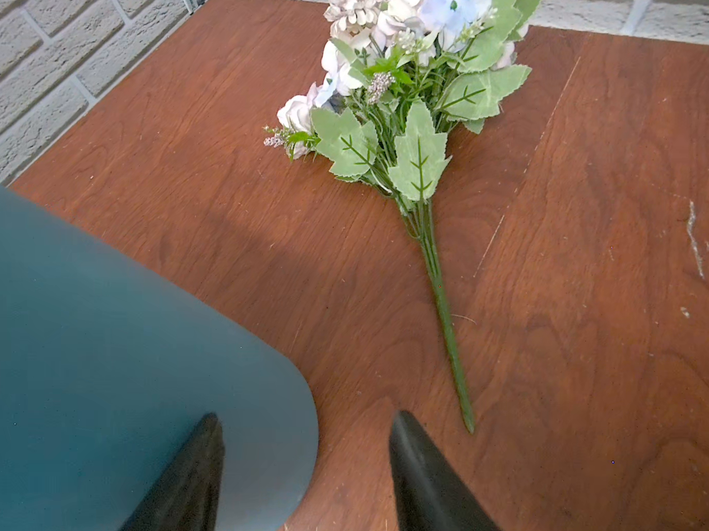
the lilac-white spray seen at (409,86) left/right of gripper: right
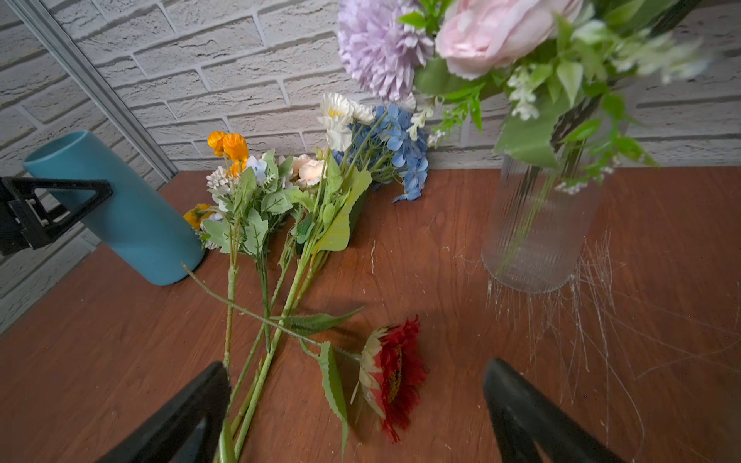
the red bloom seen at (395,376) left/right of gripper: right
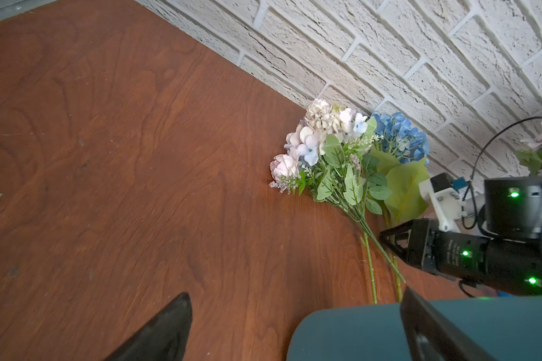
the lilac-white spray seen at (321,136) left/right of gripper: right
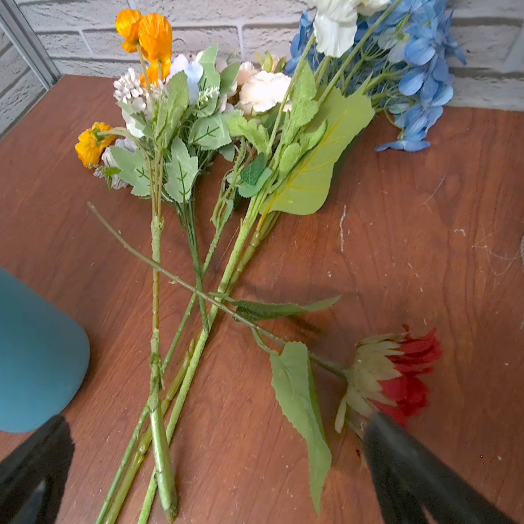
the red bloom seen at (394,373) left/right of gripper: right
